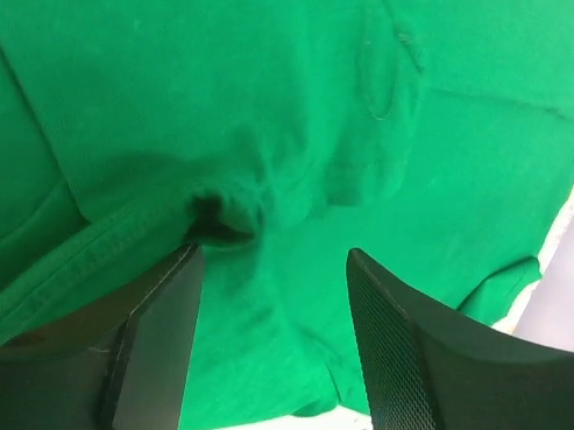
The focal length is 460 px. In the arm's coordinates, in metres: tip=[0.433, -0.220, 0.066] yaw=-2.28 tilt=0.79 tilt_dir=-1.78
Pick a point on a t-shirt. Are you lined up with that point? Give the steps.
T-shirt: at (282, 94)
Where the gripper would land, going straight down: (238, 233)
Error right in the image: about 0.034 m
Error up in the image: about 0.039 m
Image right, in the arm's axes = (cos(yaw), sin(yaw)) = (cos(-2.28), sin(-2.28)) = (-0.651, -0.759)
Image up, in the arm's axes = (-sin(yaw), cos(yaw)) = (0.759, -0.651)
Move = error right * image right + error up * image up = 0.034 * (-0.651, -0.759) + 0.039 * (0.759, -0.651) = (0.007, -0.051) m
New position = tip + move = (0.433, -0.220) + (0.007, -0.051) = (0.440, -0.271) m
Distance to move = sqrt(0.007^2 + (-0.051)^2) = 0.051 m
Lined up (within 0.02 m)? 0.051 >= 0.02, so no
